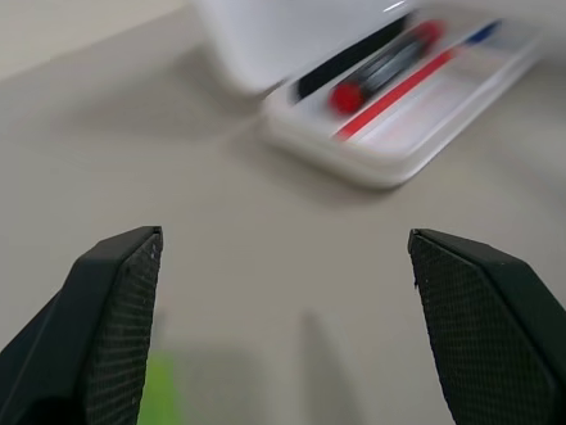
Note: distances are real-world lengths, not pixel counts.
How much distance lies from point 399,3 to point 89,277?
31.0 centimetres

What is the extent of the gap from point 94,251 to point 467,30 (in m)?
0.318

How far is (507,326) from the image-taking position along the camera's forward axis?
0.226 feet

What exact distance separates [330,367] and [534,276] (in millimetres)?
98

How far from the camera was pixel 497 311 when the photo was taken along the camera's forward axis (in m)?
0.071

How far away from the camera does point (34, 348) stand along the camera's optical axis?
0.062 meters

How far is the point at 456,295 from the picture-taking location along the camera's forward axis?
0.084 metres

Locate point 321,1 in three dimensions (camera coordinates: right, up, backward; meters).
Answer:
(0.022, 0.119, -0.285)

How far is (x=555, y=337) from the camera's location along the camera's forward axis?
0.065 metres

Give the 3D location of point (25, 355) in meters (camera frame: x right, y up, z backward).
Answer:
(-0.032, -0.018, -0.062)

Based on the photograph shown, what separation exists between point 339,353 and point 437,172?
4.27 inches

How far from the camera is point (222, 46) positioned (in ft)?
0.829

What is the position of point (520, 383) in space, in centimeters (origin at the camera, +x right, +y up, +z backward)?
(3.0, -2.2, -6.6)

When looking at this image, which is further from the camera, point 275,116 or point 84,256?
point 275,116

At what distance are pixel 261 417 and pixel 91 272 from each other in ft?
0.318

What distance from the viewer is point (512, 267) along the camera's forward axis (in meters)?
0.077

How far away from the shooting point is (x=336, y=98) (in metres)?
0.270

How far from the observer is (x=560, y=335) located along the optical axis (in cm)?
6.6

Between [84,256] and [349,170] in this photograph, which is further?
[349,170]

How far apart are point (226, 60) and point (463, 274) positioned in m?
0.204
